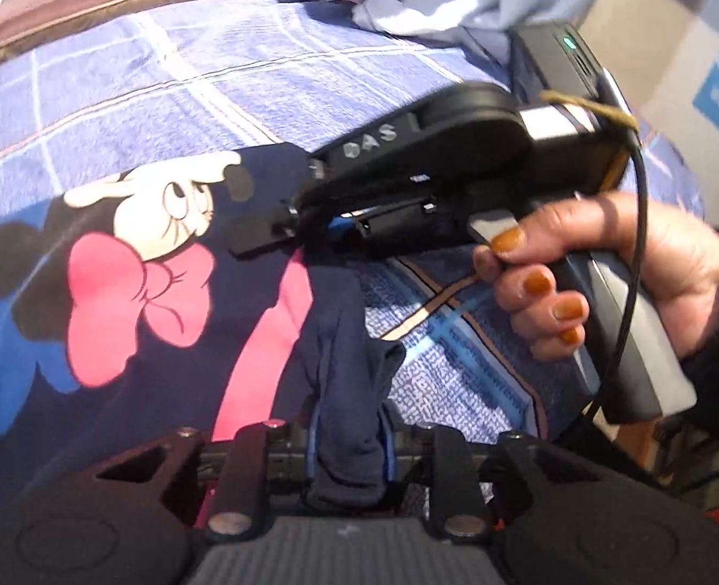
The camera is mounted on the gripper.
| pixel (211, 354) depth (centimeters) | 16.7 |
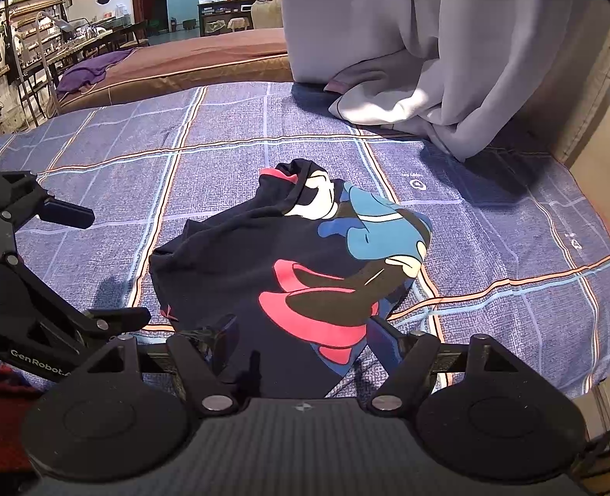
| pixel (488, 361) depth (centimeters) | 7.0 |
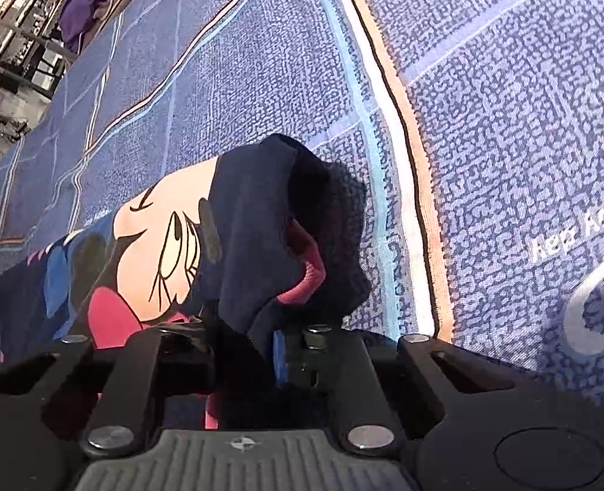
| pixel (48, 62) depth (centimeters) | 310.0 |
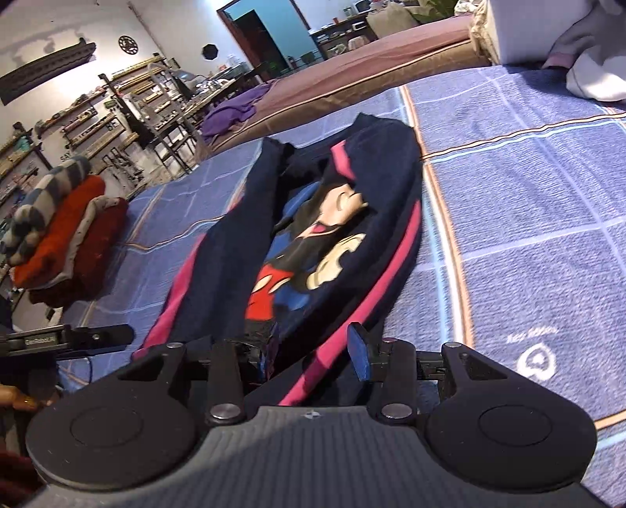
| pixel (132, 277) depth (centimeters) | 50.9 |
